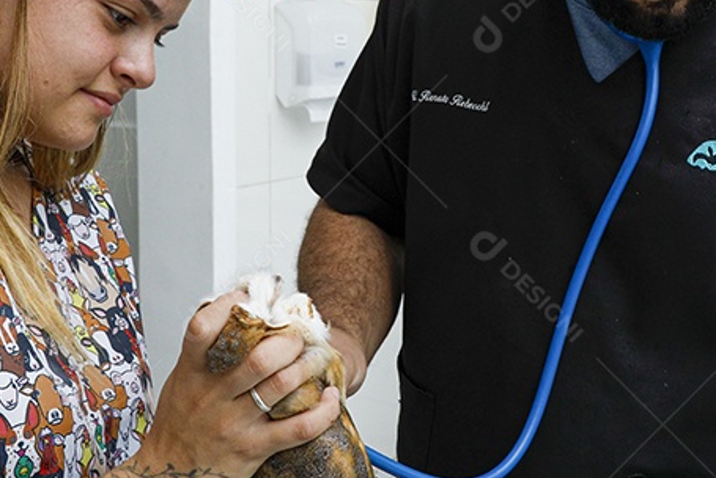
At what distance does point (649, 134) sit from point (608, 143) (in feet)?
0.16

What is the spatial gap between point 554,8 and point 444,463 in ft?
1.86

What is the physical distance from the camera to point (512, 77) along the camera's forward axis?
1182 millimetres

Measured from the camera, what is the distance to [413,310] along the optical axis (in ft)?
4.18

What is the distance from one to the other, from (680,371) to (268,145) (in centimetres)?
188

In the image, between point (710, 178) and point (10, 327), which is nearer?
point (10, 327)

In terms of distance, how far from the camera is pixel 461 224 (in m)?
1.20

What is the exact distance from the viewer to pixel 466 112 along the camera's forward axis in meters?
1.21

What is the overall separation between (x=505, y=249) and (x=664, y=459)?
0.29 meters

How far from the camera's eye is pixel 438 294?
4.03 ft

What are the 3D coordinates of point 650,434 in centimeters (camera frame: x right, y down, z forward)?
(32, 21, 108)

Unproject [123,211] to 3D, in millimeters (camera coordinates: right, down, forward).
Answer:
(-729, -92, 3116)

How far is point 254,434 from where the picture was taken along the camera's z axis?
2.71ft

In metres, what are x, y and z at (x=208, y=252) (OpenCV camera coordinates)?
(-0.41, 0.03, 2.73)

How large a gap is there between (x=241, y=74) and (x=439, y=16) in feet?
4.84

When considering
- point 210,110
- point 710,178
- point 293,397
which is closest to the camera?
point 293,397

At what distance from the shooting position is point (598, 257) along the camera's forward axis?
3.64 ft

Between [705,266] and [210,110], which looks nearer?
[705,266]

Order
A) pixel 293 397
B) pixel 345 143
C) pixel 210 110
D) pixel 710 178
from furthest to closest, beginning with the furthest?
pixel 210 110, pixel 345 143, pixel 710 178, pixel 293 397

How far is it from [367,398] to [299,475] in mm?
2446

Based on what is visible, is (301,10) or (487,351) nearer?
(487,351)

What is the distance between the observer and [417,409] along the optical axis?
1268 mm

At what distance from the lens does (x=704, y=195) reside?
3.47 ft
